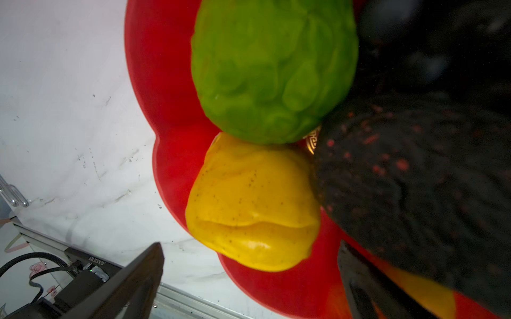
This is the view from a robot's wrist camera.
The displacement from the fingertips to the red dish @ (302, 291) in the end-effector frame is 3.8cm to the right, 5.6cm down and 1.3cm forward.
